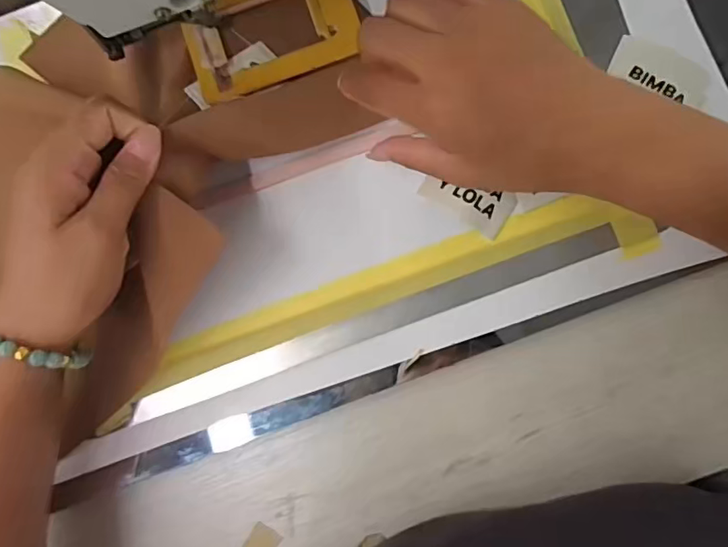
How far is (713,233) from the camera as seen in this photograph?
23.9cm

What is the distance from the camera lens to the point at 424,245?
1.032 ft

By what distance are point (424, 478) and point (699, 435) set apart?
0.543ft

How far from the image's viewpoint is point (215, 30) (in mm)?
318

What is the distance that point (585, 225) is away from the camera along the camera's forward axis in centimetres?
30.3

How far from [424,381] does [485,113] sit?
17.6cm

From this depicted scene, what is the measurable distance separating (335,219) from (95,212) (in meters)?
0.132

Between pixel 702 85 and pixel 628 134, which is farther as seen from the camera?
pixel 702 85

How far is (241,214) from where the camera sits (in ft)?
1.068

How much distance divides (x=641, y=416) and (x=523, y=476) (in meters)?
0.081

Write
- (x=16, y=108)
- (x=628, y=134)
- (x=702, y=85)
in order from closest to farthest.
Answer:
(x=628, y=134)
(x=702, y=85)
(x=16, y=108)

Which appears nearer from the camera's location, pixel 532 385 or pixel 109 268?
pixel 109 268

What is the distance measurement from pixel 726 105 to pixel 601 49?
0.083 meters

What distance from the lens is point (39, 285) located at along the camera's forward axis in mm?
246

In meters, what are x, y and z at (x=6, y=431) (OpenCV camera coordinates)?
(-0.167, 0.072, 0.266)

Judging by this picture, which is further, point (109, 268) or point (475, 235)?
point (475, 235)

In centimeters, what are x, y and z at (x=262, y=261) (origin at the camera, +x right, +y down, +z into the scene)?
(-6.1, -0.9, 32.5)

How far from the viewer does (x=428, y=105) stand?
0.230m

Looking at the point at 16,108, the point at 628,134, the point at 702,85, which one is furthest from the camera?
the point at 16,108

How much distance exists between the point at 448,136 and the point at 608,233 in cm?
13.4

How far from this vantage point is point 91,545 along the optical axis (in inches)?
13.78

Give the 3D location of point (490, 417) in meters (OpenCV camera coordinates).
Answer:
(0.079, 0.086, 0.323)

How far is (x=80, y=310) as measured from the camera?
10.22 inches
